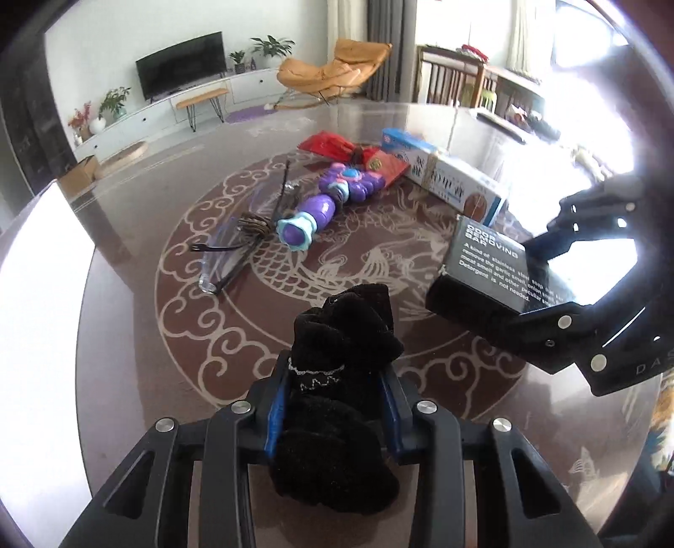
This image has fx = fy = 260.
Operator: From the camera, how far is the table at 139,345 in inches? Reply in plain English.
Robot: The z-distance from the camera to the table at 139,345 is 5.9 inches.
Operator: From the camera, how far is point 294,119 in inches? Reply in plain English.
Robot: The z-distance from the camera to point 294,119 is 15.0 inches.
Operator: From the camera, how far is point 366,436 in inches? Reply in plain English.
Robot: The z-distance from the camera to point 366,436 is 3.4 inches.
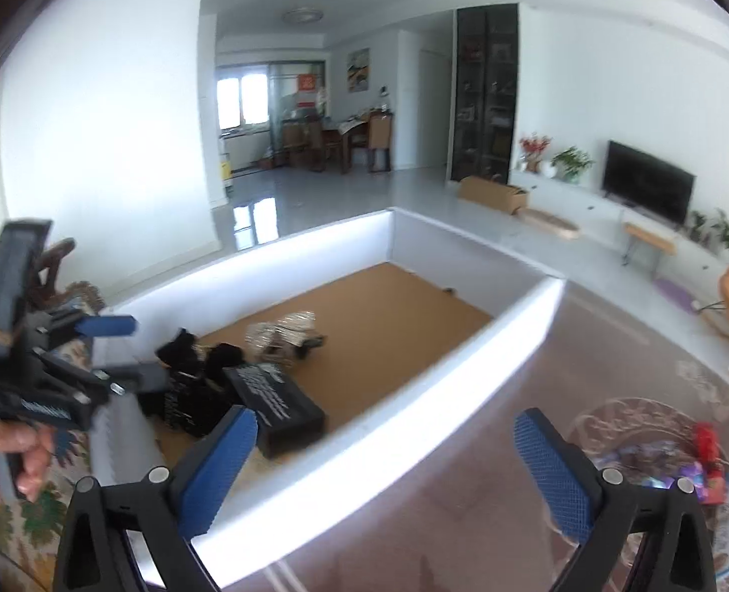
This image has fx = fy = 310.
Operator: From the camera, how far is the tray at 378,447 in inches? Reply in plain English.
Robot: The z-distance from the camera to the tray at 378,447 is 7.3 inches.
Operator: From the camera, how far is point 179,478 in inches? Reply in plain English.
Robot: The z-distance from the camera to point 179,478 is 2.4 inches.
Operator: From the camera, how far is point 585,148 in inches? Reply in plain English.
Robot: The z-distance from the camera to point 585,148 is 81.9 inches.
